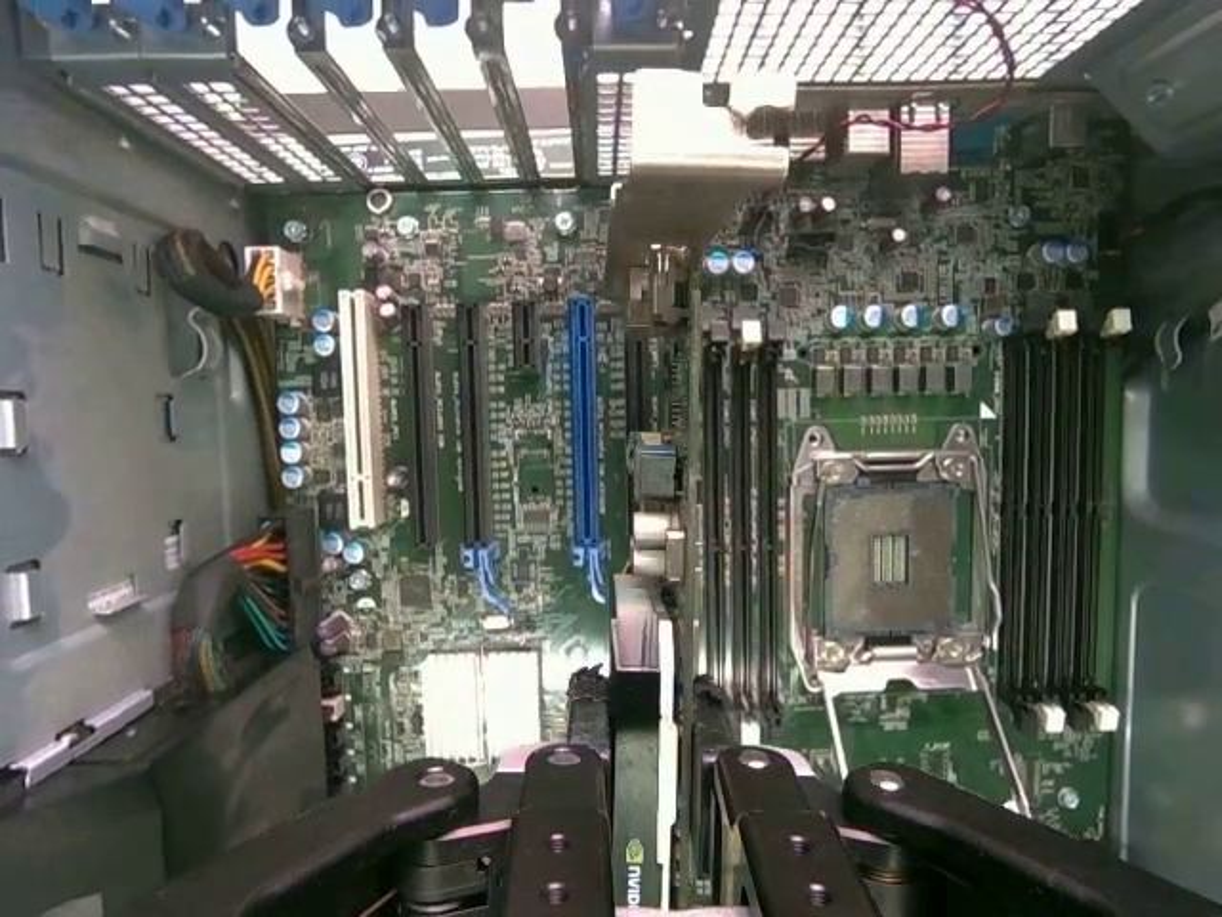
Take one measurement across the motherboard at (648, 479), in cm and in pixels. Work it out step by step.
True span ~ 31.6 cm
Edges: (285, 479), (1116, 479)
Span in pixels = 1116 - 285 = 831 px
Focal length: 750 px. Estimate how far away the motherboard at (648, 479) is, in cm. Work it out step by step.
Depth = focal length * true span / span in pixels = 750 * 31.6 / 831 = 28.5 cm
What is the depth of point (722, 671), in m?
0.290
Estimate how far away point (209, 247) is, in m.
0.233
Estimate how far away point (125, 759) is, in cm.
17.7
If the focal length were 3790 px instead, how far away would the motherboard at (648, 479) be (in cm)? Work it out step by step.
Depth = focal length * true span / span in pixels = 3790 * 31.6 / 831 = 144.1 cm
